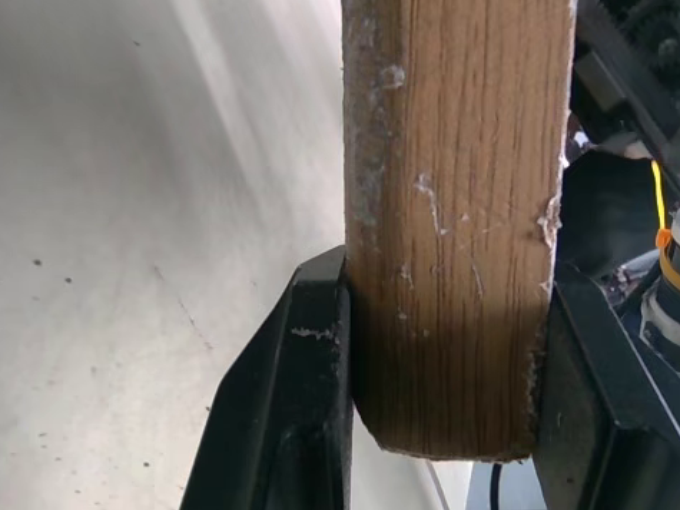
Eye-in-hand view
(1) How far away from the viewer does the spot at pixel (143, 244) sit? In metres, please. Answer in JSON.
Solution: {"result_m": 0.176}
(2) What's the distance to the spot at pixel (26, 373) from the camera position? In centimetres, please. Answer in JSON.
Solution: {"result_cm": 13.3}
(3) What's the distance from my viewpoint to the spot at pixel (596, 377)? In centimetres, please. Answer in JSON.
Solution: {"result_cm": 6.1}
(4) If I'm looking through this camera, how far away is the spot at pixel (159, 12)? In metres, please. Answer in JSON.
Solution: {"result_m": 0.220}
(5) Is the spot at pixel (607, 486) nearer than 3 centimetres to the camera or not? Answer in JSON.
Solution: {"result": false}
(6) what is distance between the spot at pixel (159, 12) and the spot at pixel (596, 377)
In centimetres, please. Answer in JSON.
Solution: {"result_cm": 21.6}
